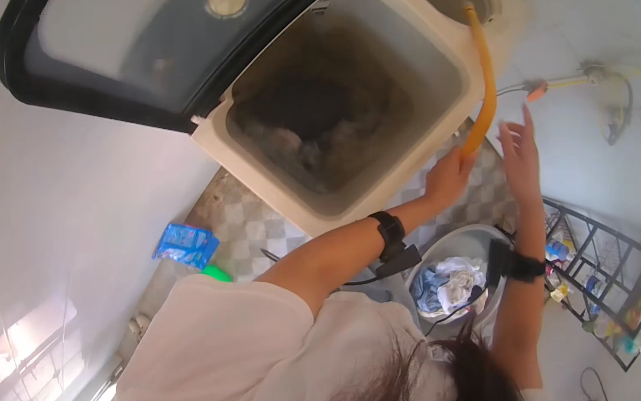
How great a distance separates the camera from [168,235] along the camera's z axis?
3.784 feet

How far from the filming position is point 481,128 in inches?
14.54

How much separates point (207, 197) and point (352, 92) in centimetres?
92.3

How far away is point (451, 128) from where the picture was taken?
0.458 m

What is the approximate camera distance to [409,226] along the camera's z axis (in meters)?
0.372

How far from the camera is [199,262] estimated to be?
4.537 ft

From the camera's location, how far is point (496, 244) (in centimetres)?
33.2

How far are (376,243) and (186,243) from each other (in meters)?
1.180

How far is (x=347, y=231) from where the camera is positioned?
1.150 feet

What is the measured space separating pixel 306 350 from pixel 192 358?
91 millimetres

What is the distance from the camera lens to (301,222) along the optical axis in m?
0.465

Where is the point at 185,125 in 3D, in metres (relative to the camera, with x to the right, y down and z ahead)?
(-0.228, -0.131, 0.401)

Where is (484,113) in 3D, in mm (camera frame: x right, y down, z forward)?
(269, -144, 359)

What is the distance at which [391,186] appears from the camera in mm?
473

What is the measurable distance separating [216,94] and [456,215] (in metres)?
1.362

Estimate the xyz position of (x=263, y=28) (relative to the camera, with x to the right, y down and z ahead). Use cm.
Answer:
(-9.0, -29.2, 37.5)

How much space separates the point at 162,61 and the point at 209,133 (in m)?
0.153
